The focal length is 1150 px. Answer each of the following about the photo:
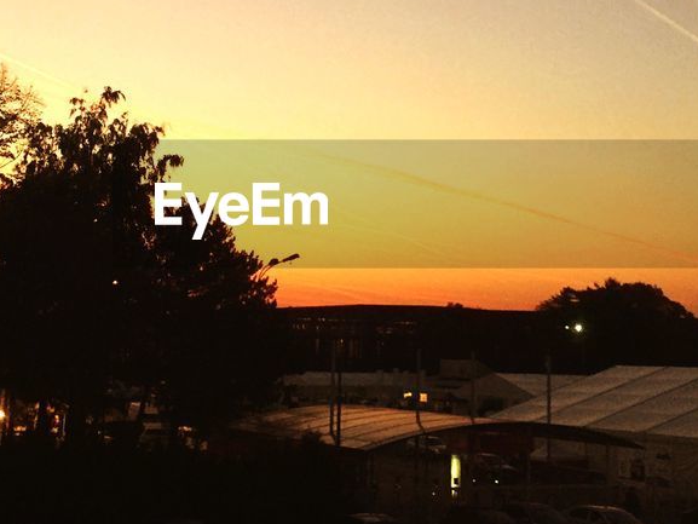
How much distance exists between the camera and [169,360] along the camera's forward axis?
47.3m

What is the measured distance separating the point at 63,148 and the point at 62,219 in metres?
4.66

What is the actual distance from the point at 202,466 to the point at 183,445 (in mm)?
3867

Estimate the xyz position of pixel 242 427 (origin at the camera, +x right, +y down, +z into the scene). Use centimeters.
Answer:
(-551, 855, 6012)

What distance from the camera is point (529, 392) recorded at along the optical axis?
79.9 meters

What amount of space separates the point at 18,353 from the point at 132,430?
8.52m

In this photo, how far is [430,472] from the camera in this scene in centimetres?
4805

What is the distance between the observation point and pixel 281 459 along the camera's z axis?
1577 inches

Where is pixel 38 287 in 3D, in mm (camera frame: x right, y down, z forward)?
(-11132, 901, 41340)

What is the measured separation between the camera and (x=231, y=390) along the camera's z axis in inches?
1954

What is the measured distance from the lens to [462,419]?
53425mm

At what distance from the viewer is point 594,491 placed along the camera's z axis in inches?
1747

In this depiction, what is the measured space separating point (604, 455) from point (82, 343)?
23.5 metres

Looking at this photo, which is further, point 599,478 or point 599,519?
point 599,478

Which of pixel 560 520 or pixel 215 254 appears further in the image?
pixel 215 254

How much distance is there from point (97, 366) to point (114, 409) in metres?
6.53

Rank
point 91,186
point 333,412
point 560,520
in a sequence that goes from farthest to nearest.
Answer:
point 333,412 → point 91,186 → point 560,520

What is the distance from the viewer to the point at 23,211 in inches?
1617

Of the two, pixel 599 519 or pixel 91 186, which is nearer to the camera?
pixel 599 519

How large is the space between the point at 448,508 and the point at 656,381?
2038cm

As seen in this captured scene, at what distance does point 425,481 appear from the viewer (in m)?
45.0

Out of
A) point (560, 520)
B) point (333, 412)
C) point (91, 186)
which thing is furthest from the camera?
point (333, 412)

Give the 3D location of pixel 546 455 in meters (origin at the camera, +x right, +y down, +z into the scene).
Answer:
(9.65, 9.45, 57.03)
